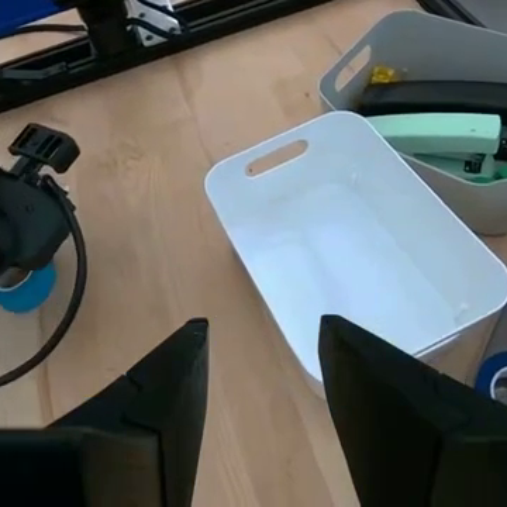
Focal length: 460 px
Suppose the blue tape roll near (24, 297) gets flicked horizontally so it crosses the whole picture before leaving. Does it go left or right?
A: left B: right
B
To place a caption next to the blue tape roll outside the gap between the blue tape roll and the gripper, should it sit to the right or left of the blue tape roll?
A: right B: left
B
